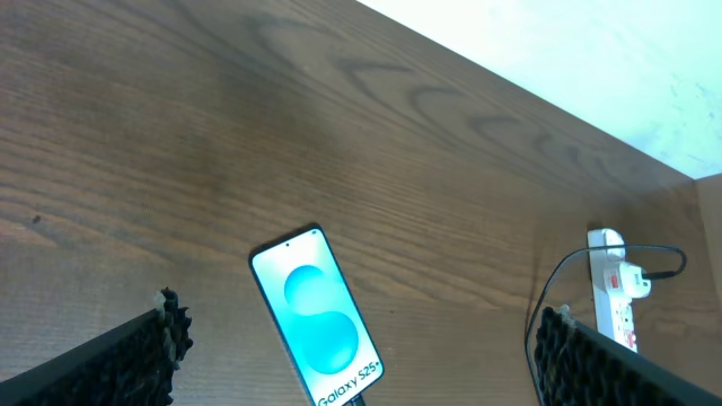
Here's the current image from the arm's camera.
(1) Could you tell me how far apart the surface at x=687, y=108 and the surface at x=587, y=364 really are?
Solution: 74.7 centimetres.
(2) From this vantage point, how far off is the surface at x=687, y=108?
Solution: 60.6 centimetres.
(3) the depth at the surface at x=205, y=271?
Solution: 30.3 centimetres.
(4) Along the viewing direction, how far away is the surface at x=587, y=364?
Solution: 7.7 centimetres.
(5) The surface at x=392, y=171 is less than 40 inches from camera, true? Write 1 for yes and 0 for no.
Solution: 1
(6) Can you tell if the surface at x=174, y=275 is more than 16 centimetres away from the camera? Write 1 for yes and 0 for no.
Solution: 1
